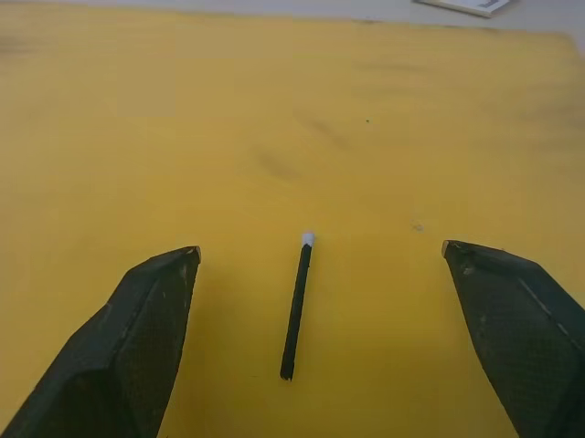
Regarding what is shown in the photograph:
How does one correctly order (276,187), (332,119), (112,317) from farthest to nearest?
(332,119)
(276,187)
(112,317)

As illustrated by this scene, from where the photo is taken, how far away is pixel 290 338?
0.316 ft

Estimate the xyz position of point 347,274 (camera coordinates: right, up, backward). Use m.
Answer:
(0.017, -0.016, -0.109)

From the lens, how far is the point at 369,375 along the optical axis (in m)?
0.089

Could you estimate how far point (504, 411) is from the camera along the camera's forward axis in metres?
0.080

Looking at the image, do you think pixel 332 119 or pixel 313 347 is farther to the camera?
pixel 332 119

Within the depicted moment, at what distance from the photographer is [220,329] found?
0.320ft

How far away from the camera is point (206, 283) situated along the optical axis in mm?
106

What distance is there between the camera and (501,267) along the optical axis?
75 millimetres

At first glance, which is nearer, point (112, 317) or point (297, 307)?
point (112, 317)

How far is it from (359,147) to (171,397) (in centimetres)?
11.7

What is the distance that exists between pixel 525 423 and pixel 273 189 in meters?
0.100

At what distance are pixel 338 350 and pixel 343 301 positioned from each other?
14mm

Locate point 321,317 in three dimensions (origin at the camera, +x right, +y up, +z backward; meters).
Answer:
(0.008, -0.027, -0.101)

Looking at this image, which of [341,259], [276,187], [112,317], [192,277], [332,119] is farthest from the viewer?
[332,119]

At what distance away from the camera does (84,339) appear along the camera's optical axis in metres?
0.060

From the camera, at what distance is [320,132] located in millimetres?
162

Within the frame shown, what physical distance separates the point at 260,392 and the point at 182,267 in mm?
36

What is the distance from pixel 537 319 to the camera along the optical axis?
2.60 inches

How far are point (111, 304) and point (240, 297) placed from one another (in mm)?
42

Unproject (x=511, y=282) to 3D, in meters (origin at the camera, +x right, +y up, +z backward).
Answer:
(0.044, -0.012, -0.072)
